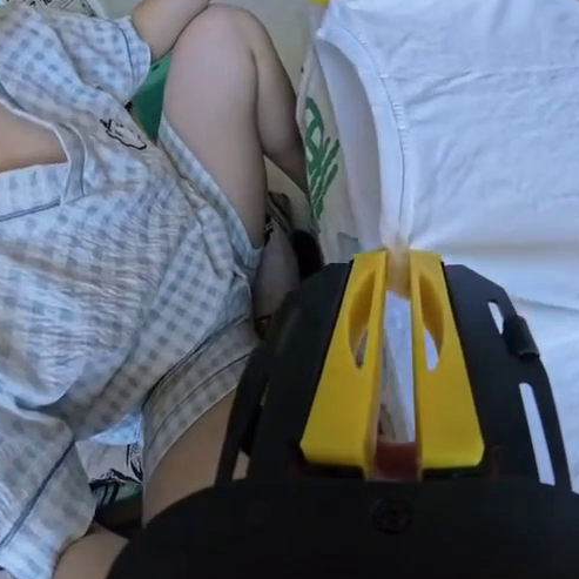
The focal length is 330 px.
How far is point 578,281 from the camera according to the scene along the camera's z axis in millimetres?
147

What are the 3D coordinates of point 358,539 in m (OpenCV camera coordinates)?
(0.008, 0.040, 0.044)

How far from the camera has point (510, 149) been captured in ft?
0.62

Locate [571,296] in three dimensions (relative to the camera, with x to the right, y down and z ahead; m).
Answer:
(0.164, 0.008, 0.147)

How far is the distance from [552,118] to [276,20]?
4.977 feet

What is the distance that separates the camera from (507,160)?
0.19 m

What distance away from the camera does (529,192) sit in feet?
0.58

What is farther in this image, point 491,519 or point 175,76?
point 175,76

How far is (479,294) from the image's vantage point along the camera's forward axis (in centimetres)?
8.3

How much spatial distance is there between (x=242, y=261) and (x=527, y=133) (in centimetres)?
44.4

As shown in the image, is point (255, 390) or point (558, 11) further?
point (558, 11)

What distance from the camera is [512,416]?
55mm

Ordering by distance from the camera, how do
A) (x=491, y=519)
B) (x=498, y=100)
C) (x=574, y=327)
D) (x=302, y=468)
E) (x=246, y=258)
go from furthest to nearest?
(x=246, y=258) → (x=498, y=100) → (x=574, y=327) → (x=302, y=468) → (x=491, y=519)

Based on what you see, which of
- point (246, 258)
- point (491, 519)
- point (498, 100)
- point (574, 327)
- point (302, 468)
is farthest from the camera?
point (246, 258)

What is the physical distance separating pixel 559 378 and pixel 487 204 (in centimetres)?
12.1

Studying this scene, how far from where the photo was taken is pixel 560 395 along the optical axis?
0.14 meters

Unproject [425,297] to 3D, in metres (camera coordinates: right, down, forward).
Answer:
(0.040, 0.003, 0.093)

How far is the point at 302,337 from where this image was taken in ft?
0.29

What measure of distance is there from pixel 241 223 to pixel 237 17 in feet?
1.04

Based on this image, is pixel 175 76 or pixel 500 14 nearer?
pixel 500 14

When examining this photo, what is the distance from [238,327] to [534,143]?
420mm

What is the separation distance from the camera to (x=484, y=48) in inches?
9.01

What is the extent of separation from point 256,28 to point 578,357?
0.57 metres
